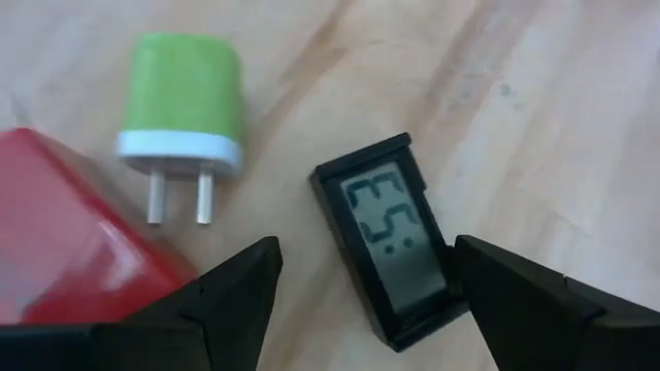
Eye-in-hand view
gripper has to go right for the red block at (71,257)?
no
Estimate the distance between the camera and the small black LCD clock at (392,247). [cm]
10.4 cm
